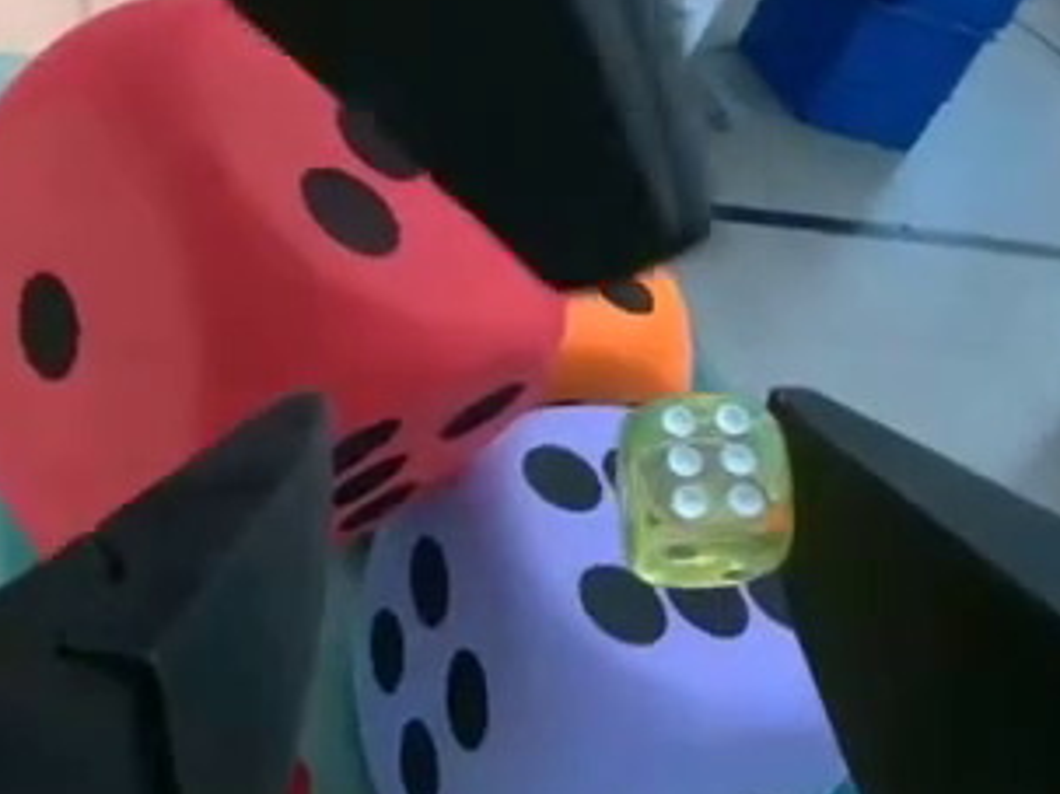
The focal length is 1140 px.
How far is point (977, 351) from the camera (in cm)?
245.9
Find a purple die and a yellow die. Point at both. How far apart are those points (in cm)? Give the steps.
Purple die: pixel (519, 638), depth: about 20.1 cm
Yellow die: pixel (708, 487), depth: about 10.6 cm
Difference across the image: about 4.8 cm
Depth difference = 20.1 - 10.6 = 9.5 cm
Total distance = sqrt(difference across the image^2 + depth difference^2) = sqrt(4.8^2 + 9.5^2) = 10.6 cm
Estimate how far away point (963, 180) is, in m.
3.314
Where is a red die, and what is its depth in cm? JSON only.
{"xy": [204, 313], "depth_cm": 15.6}
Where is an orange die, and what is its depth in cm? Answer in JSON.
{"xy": [624, 341], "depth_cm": 27.7}
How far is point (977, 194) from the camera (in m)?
3.273
